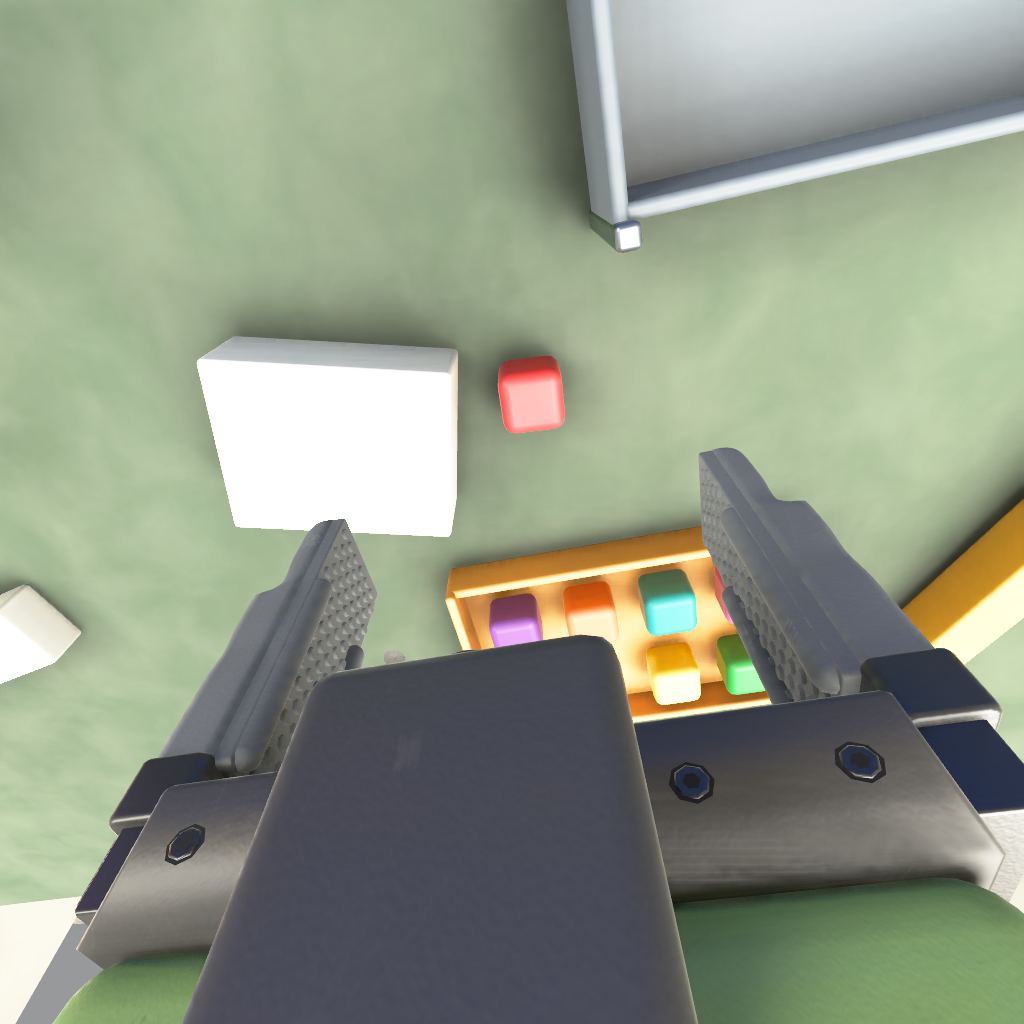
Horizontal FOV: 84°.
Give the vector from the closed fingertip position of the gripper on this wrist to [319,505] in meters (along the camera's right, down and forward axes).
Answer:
(-0.086, -0.007, 0.086)

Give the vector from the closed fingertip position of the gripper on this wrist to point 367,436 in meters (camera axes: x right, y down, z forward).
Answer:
(-0.061, -0.035, 0.069)

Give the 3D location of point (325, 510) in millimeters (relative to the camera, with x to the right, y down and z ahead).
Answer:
(-80, -1, 245)

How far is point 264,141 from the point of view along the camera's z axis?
204 millimetres

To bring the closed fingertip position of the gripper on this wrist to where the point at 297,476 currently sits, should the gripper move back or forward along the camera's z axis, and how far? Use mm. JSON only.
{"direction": "forward", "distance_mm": 78}

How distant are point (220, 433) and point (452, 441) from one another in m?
0.092

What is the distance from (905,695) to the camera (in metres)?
0.075

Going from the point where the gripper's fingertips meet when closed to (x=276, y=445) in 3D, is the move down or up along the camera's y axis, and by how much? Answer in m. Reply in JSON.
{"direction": "up", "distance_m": 0.031}

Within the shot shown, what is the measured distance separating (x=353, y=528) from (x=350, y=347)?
7.7cm

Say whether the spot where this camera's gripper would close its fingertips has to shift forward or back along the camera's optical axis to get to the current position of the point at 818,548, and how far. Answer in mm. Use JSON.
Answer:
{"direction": "back", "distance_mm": 53}

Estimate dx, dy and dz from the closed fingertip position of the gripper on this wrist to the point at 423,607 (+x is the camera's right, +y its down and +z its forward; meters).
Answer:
(-0.054, 0.049, 0.162)

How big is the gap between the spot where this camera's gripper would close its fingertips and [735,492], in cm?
5.6

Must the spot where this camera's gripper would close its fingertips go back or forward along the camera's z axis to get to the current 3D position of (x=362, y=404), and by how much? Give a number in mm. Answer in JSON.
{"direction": "forward", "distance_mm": 62}

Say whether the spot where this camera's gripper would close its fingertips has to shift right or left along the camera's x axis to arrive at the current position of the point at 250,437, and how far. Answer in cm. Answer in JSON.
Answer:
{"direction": "left", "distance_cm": 10.8}

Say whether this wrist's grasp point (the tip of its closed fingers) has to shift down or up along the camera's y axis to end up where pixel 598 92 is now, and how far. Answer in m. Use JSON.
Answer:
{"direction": "up", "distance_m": 0.115}

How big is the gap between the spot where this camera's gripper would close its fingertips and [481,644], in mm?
188

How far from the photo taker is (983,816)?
0.064m

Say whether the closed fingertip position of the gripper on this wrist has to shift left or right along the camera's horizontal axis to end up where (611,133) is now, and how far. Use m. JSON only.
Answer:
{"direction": "right", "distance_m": 0.023}

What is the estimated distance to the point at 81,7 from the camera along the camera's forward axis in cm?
18.5

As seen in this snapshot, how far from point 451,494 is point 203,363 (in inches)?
4.17
